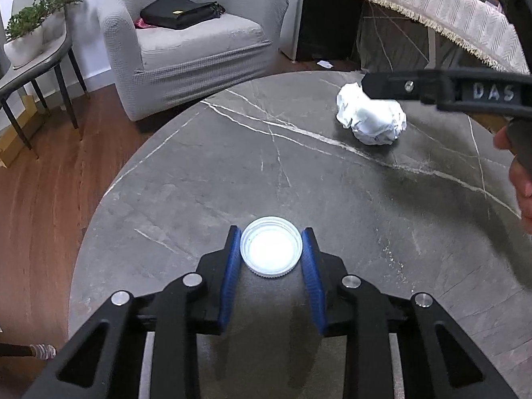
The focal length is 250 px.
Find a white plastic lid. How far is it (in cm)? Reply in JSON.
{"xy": [272, 248], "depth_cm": 11.8}
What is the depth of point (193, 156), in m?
0.171
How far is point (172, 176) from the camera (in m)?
0.158
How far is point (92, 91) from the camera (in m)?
1.144
